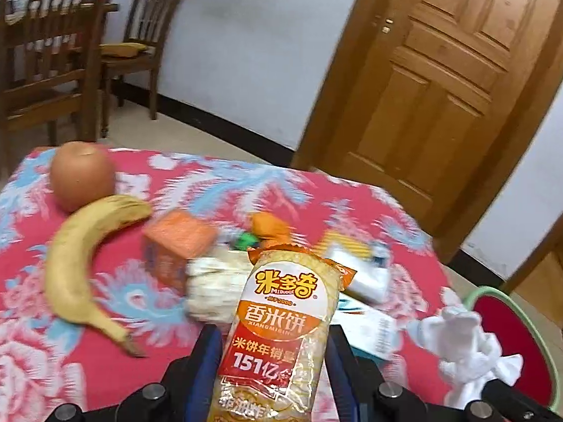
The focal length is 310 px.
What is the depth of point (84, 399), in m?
0.157
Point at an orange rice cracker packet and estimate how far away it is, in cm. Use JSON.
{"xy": [269, 371], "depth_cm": 10.2}
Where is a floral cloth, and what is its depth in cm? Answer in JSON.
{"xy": [52, 359], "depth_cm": 16.5}
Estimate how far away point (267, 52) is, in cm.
130.5
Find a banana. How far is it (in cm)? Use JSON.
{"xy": [68, 294], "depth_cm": 17.9}
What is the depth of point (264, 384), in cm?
10.0
